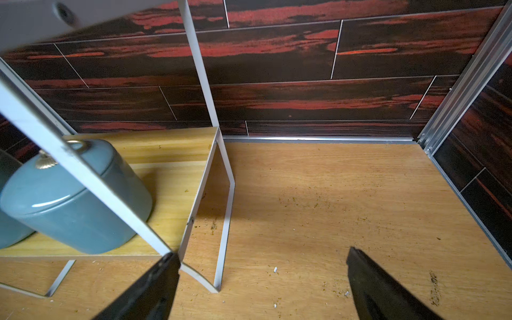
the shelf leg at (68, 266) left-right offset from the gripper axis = left by 357 millimeters
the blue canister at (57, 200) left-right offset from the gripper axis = left by 144 millimeters
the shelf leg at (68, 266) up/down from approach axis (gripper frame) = down by 227 millimeters
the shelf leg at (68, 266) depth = 332 millimeters
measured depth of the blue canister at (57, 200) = 127 millimeters
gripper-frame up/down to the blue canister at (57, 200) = up by 6 millimeters
